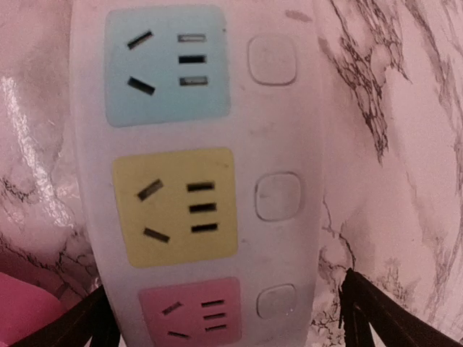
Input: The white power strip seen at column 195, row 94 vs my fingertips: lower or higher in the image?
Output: In the image, the white power strip seen at column 195, row 94 appears higher than the fingertips.
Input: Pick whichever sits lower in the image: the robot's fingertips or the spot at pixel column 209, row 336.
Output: The spot at pixel column 209, row 336 is lower in the image.
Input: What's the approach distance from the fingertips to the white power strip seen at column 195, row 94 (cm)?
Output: 0.5 centimetres forward.
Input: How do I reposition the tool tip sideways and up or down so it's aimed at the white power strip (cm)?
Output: About 0.9 centimetres left and 7.8 centimetres up.
